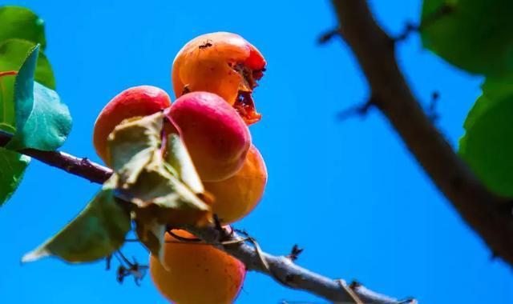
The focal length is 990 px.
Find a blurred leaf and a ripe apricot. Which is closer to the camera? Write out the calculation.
Blurred leaf: at (152, 182), depth ≈ 38.5 cm
Ripe apricot: at (220, 70), depth ≈ 49.8 cm
Depths: 38.5 < 49.8
Answer: blurred leaf
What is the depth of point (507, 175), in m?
0.350
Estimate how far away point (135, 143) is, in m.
0.404
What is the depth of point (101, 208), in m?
0.405
